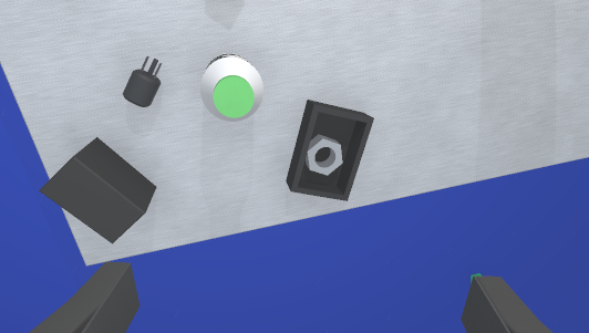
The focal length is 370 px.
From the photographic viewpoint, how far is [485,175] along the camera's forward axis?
489mm

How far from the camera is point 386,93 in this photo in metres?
0.43

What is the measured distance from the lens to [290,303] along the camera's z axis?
1618 millimetres

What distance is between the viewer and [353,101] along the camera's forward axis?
1.383 feet

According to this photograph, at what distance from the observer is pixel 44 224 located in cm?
129.6

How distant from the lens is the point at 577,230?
1.79 m

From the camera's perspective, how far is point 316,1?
37.9cm

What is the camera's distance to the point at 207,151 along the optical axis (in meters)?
0.41
